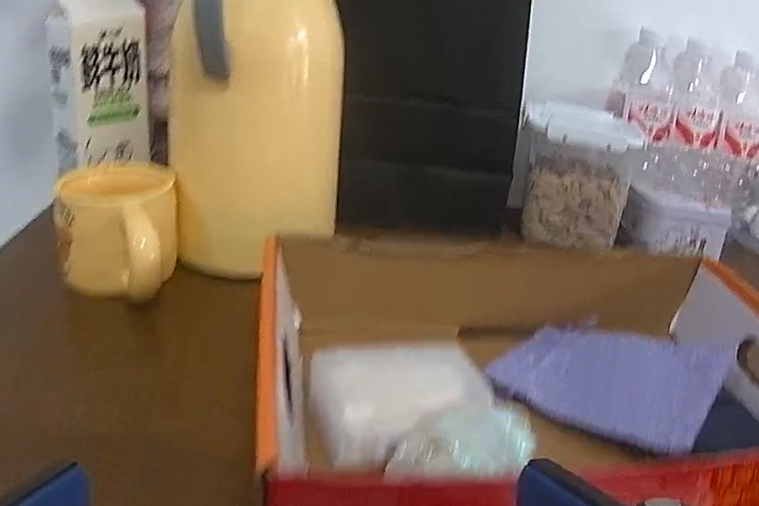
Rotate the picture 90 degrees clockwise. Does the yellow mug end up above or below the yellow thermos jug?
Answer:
above
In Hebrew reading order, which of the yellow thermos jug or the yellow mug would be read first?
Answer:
the yellow thermos jug
